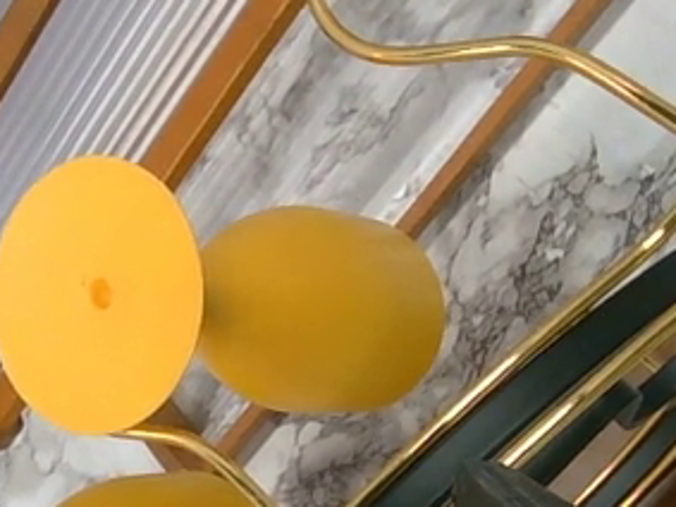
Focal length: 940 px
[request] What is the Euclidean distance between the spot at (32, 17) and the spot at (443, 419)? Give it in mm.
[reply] It comes to 344mm.
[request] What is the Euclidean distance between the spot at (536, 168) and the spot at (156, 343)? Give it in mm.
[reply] It comes to 293mm.
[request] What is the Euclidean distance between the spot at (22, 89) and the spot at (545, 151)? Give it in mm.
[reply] It comes to 260mm.
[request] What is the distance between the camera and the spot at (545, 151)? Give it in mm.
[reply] Maybe 484mm.
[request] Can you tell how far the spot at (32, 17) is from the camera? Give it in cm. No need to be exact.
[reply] Looks like 45cm.
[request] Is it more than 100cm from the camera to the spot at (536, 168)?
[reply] no
